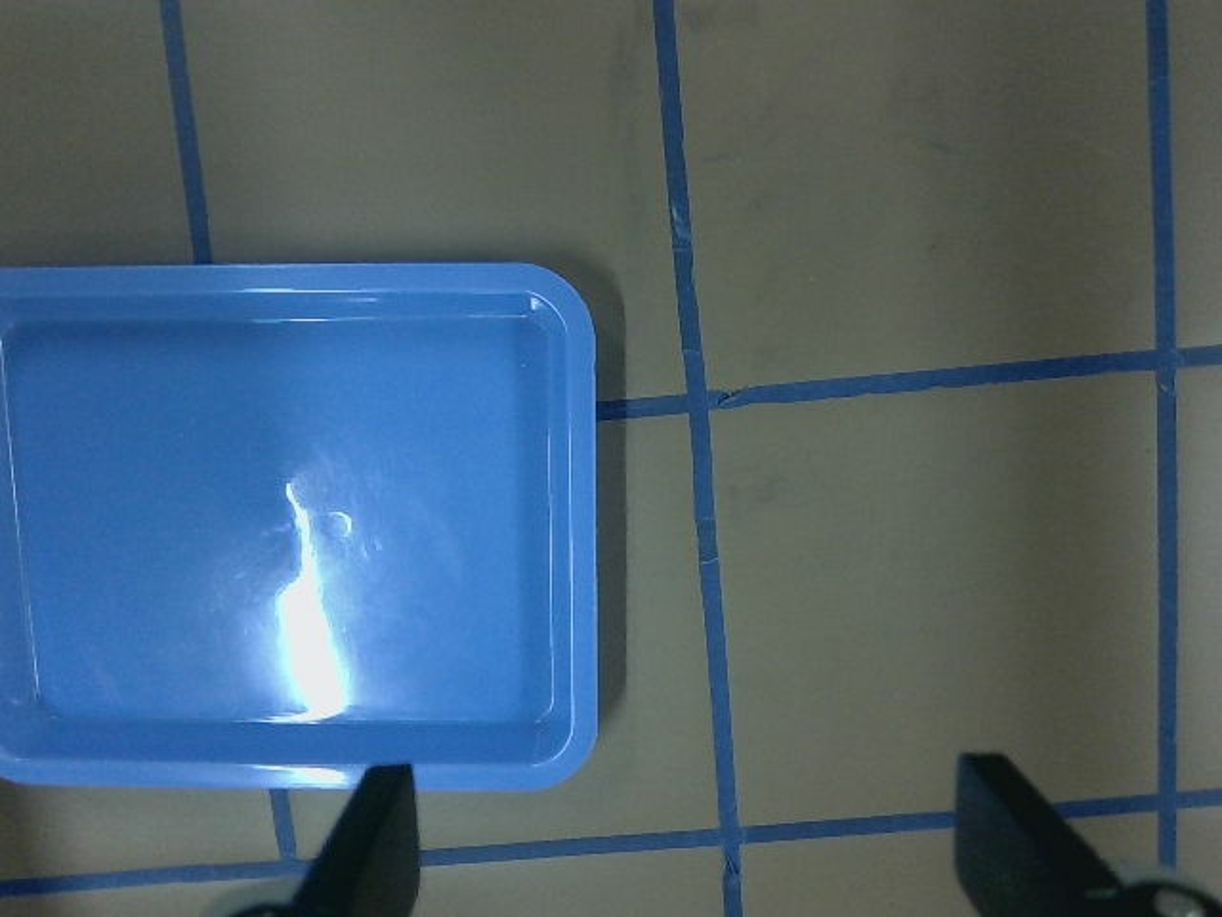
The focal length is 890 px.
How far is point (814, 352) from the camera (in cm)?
45.2
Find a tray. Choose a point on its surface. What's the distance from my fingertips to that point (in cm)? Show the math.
Where the fingertips would meet: pixel (680, 778), depth ≈ 16.0 cm
Tray: pixel (298, 501), depth ≈ 46.9 cm
Ahead = object depth − fingertip depth = 46.9 − 16.0 = 30.9 cm
Right of the fingertips ≈ -17.9 cm
Down from the fingertips ≈ -3.5 cm
Total distance = √(ahead² + right² + down²) = √(30.9² + (-17.9)² + (-3.5)²) = 35.9 cm
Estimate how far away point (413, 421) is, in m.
0.462
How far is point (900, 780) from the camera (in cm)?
48.2
